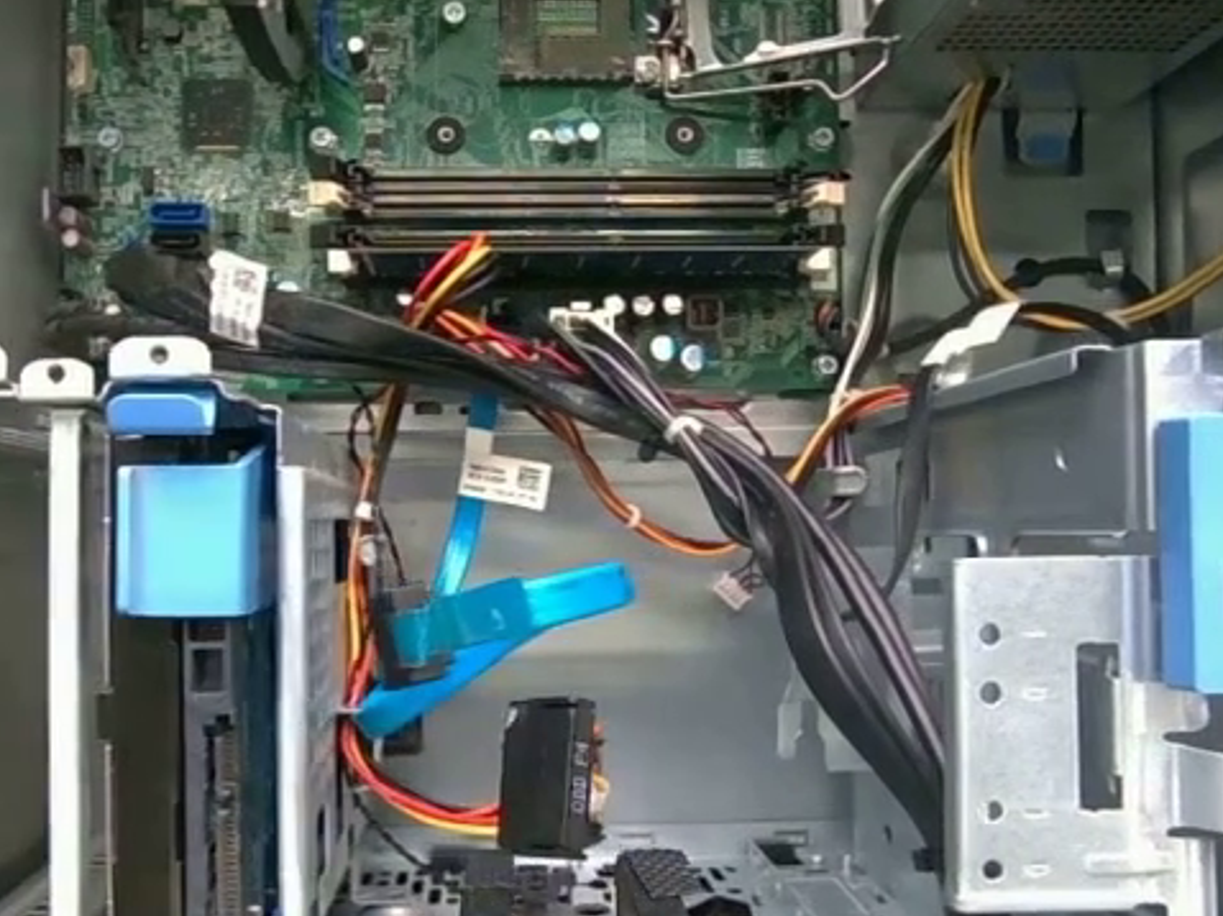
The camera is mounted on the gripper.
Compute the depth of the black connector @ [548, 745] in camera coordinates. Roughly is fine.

20 cm

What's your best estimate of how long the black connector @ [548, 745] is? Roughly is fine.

3 cm

